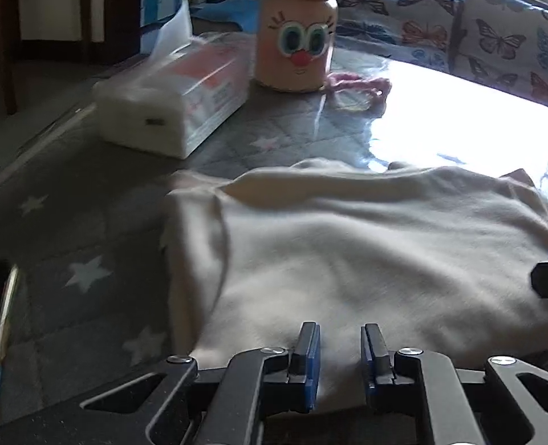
Relative to the camera, is the spot at pixel (37, 28) nearer than the bench at (69, 229)?
=> no
Where along the depth axis is the spot at pixel (499, 224), counting from the camera (mm)?
=> It's 247 mm away.
Tell me the distance between the camera and the cream garment at (366, 246). I need it in mm.
=> It's about 216 mm away.
The spot at pixel (201, 63) — depth (mm)?
=> It's roughly 321 mm from the lens.
How far off is the spot at pixel (41, 289) from whoever took this picture (mm)?
=> It's roughly 208 mm from the lens.
Quick one: depth of the spot at pixel (112, 399) (mm)?
=> Looks like 79 mm.
